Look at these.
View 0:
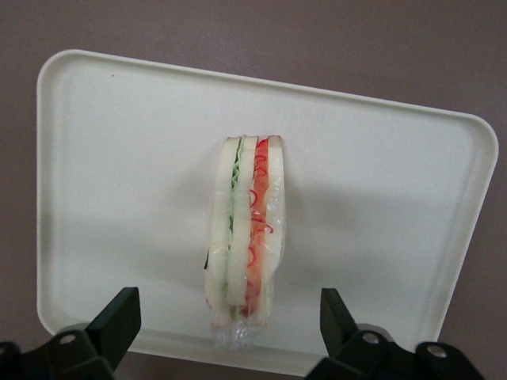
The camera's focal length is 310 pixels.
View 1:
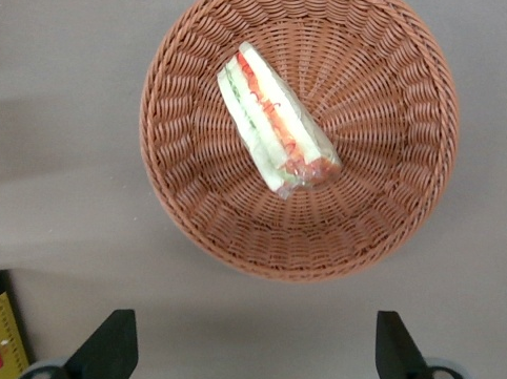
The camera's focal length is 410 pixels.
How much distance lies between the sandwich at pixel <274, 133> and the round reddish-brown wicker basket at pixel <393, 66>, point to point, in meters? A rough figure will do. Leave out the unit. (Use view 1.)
0.15

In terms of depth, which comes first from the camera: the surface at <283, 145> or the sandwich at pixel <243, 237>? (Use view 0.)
sandwich at pixel <243, 237>

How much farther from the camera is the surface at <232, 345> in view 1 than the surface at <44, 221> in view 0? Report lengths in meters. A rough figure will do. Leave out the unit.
0.23

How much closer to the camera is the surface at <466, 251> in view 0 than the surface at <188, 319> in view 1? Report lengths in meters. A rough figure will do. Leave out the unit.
0.23

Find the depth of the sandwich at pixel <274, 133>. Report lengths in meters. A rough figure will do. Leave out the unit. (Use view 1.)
0.32

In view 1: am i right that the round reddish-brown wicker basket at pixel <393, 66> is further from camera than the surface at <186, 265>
nope

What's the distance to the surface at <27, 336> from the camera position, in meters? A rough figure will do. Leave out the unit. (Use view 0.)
0.31

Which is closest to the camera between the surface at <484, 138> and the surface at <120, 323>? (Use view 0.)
surface at <120, 323>

